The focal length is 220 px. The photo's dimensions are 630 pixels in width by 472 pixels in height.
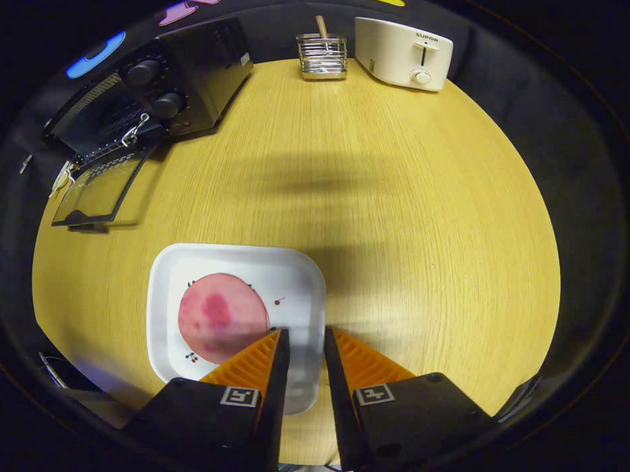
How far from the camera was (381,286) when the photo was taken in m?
0.158

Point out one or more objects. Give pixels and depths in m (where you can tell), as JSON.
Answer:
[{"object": "wire utensil rack", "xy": [322, 57]}, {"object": "white pop-up toaster", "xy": [402, 53]}, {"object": "black toaster oven", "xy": [168, 94]}, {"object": "single round wooden table", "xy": [382, 194], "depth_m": 0.185}, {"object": "white plate", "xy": [302, 281], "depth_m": 0.160}]

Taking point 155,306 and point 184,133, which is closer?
point 155,306

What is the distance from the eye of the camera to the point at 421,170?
193 millimetres

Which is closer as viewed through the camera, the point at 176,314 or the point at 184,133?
the point at 176,314

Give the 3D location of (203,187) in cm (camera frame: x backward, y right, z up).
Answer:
(-19.7, -11.5, 5.8)

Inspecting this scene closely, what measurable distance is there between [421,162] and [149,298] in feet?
1.008

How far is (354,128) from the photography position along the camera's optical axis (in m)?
0.214

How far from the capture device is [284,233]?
6.91 inches

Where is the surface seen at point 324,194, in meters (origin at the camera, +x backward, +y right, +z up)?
(-0.187, 0.008, 0.042)

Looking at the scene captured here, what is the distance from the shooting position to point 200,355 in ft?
0.452

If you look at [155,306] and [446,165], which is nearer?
[155,306]

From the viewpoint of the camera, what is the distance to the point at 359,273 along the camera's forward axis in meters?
0.163

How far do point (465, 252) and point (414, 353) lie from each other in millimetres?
112

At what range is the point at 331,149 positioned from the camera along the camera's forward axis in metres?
0.204

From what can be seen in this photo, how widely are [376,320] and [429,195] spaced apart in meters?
0.139

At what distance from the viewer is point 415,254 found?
6.53 inches

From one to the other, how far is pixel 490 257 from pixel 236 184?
0.269 meters
